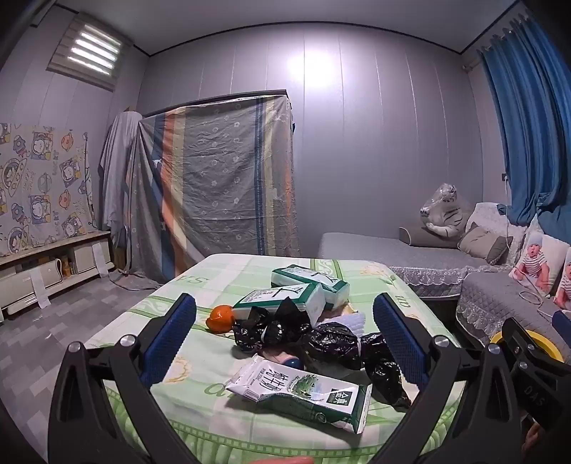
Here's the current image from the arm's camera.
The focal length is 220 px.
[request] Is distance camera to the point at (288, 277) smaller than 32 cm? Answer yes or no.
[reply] No
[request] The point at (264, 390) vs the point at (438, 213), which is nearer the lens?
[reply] The point at (264, 390) is closer to the camera.
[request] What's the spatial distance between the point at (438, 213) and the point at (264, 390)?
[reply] It comes to 210.9 cm.
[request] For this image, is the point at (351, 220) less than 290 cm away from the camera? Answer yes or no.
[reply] Yes
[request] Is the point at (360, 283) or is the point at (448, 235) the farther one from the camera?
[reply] Probably the point at (448, 235).
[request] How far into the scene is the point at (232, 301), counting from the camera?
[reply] Roughly 49.5 cm.
